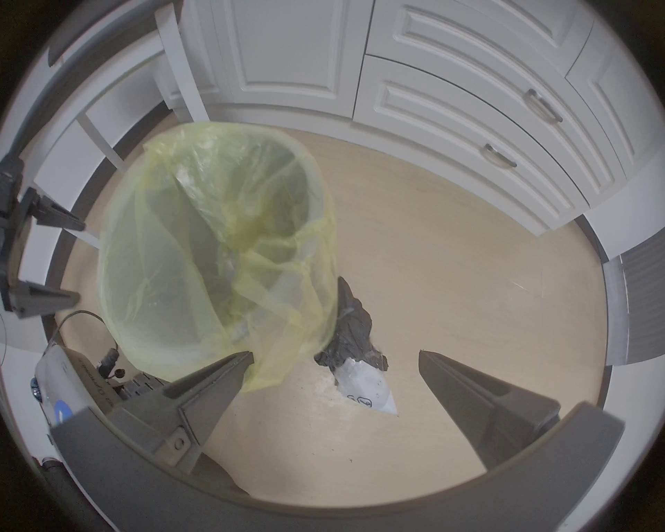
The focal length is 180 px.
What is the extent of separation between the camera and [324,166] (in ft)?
1.461

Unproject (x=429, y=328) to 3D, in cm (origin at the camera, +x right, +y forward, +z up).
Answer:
(20.0, 33.2, -12.8)

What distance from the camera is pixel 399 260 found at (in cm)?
37.4

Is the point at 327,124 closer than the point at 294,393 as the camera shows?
No

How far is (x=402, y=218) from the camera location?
16.10 inches

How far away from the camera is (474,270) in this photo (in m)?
0.383

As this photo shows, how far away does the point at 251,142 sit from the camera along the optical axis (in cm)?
14.1

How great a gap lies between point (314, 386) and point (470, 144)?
65.6 centimetres

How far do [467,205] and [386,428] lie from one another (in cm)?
61.3

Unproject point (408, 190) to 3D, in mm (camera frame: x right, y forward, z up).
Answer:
(207, 441, 203)

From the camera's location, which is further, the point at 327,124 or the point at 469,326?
the point at 327,124

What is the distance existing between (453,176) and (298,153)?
1.779 ft

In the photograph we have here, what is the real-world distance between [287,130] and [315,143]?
0.121 metres

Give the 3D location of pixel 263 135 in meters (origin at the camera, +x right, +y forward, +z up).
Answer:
(-0.063, 0.136, 0.119)

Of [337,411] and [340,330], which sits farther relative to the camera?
[337,411]

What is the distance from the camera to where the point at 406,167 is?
47.0 cm

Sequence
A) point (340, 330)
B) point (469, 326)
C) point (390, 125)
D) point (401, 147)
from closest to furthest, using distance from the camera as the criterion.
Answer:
point (340, 330), point (469, 326), point (390, 125), point (401, 147)

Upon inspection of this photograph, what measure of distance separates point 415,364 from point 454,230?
34.4 cm

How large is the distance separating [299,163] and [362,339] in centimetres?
21.3

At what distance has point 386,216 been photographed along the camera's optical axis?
0.408 metres

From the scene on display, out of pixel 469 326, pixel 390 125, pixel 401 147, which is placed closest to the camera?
pixel 469 326

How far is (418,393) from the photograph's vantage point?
29.1cm

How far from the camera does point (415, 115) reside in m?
0.333
